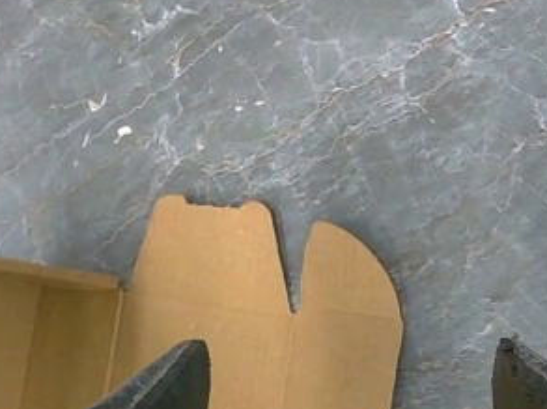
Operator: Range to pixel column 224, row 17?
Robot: about 36.1 centimetres
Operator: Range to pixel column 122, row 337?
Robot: about 34.8 centimetres
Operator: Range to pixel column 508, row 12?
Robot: about 29.7 centimetres
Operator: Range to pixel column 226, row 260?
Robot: about 32.9 centimetres
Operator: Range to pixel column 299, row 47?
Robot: about 33.9 centimetres
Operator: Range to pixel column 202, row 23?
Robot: about 36.7 centimetres
